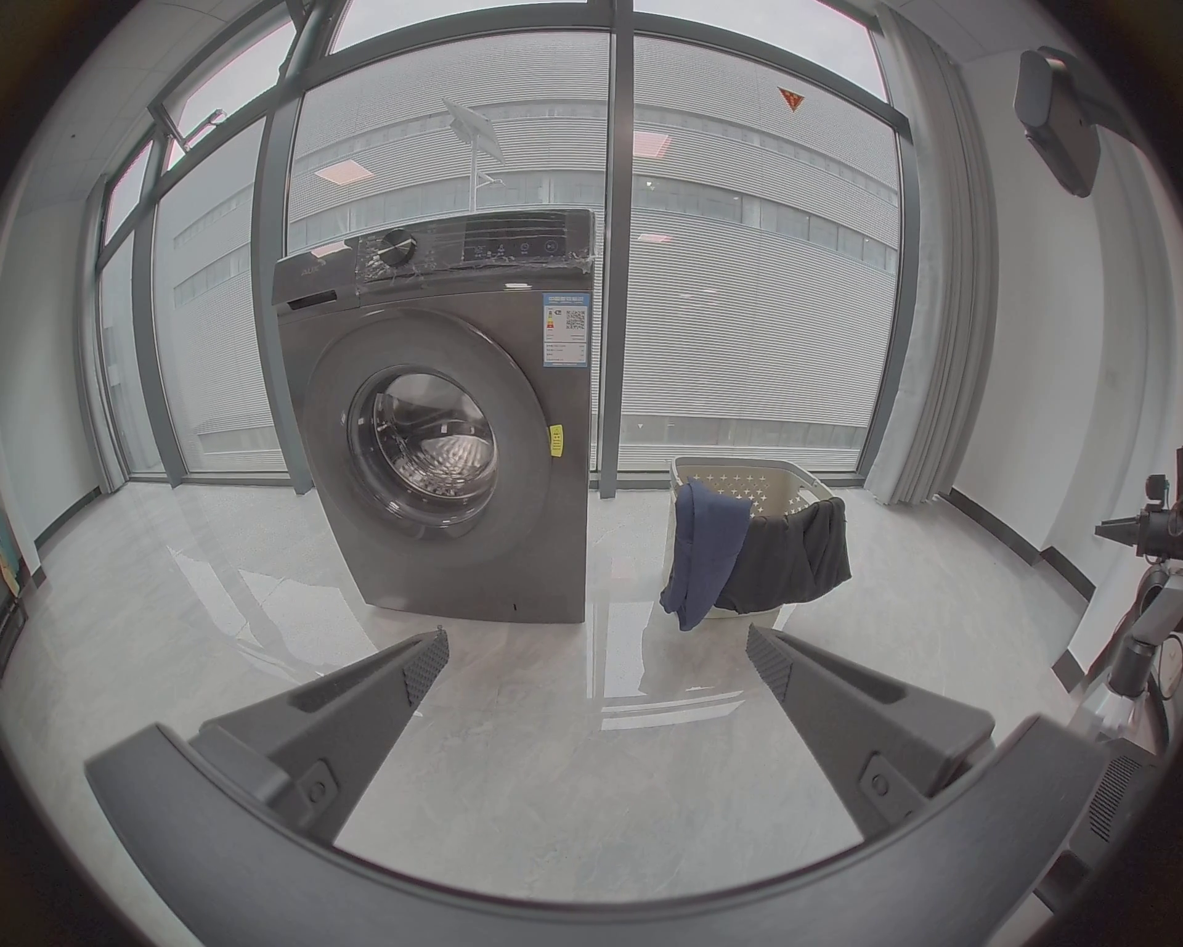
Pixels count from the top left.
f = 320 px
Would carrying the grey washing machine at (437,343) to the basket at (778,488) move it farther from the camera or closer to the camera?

Farther.

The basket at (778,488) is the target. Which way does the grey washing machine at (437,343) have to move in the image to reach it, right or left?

Right.

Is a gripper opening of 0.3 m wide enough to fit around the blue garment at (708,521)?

Yep.

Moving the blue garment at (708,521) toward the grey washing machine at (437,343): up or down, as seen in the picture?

Up.

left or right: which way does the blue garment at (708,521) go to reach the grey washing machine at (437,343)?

Left.

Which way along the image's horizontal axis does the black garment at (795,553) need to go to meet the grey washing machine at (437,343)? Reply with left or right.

Left.

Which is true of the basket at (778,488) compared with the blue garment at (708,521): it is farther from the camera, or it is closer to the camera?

Farther.

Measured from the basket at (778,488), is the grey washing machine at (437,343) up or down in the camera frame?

Up.

